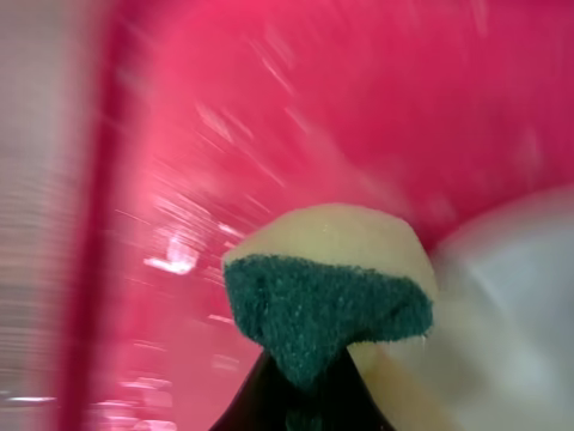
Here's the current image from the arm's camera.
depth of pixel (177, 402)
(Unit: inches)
5.6
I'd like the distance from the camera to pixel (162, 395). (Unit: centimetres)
14.4
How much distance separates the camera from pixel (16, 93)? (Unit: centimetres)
15.8
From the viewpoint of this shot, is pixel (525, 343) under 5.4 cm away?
no
